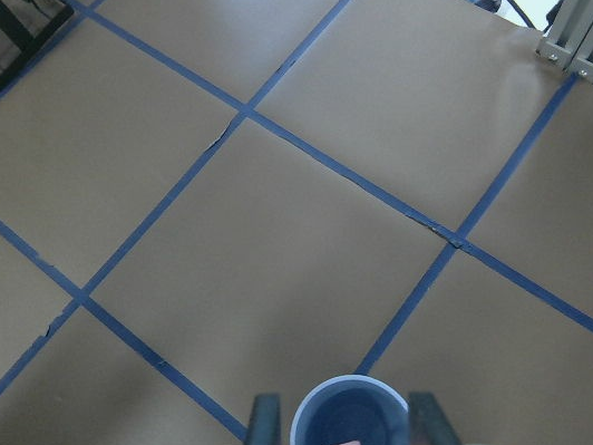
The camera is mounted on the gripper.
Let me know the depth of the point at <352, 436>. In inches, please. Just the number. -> 15.8
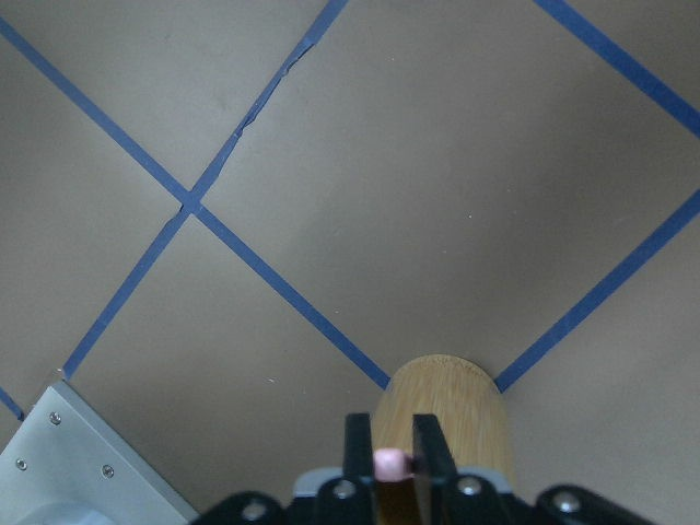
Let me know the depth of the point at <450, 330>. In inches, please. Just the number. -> 12.9
